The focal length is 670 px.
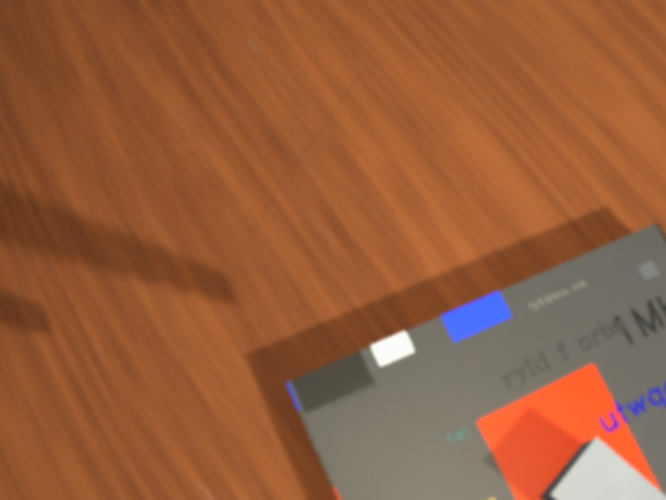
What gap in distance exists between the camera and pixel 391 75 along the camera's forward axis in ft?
1.04

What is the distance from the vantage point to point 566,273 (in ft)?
0.84

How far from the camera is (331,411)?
238 mm

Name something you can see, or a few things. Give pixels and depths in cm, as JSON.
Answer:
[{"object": "book", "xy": [504, 426], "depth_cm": 23.3}]

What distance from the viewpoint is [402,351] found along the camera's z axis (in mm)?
246

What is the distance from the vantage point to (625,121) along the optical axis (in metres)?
0.30

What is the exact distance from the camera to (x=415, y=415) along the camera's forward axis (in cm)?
23.6

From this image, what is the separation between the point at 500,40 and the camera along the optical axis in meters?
0.33

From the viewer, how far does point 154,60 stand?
327mm
